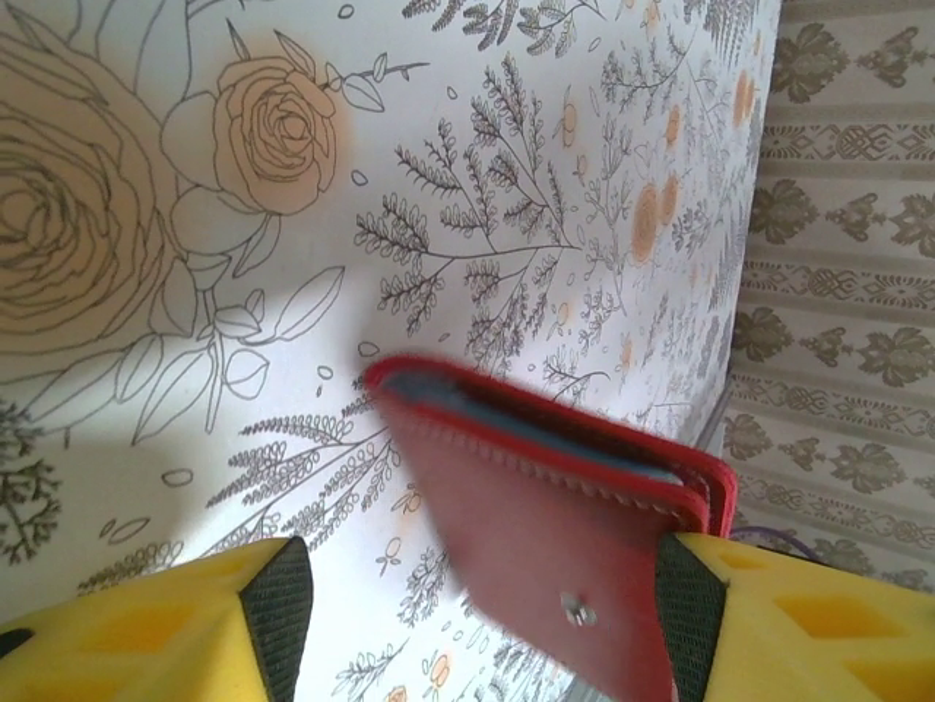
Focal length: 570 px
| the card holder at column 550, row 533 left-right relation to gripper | right |
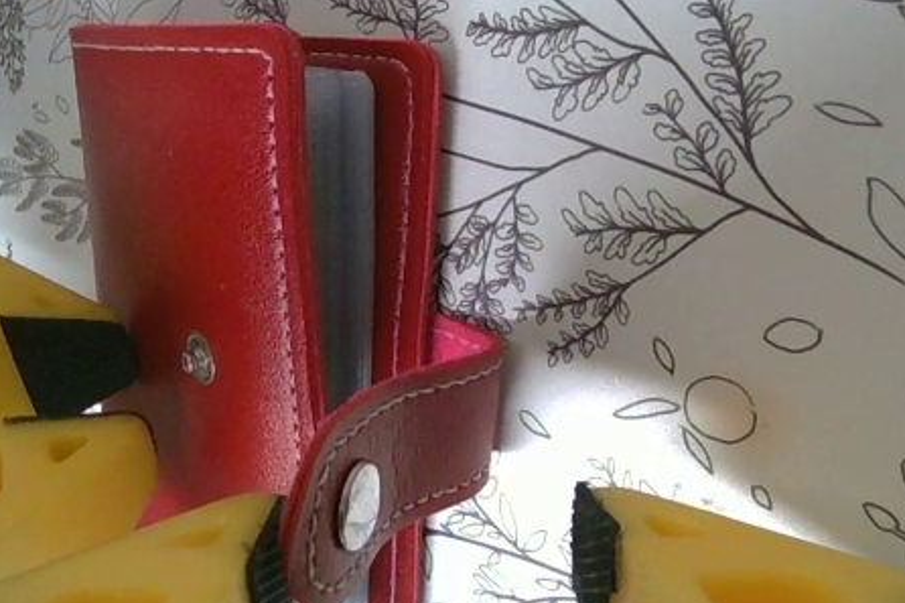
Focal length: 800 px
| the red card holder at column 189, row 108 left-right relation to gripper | left |
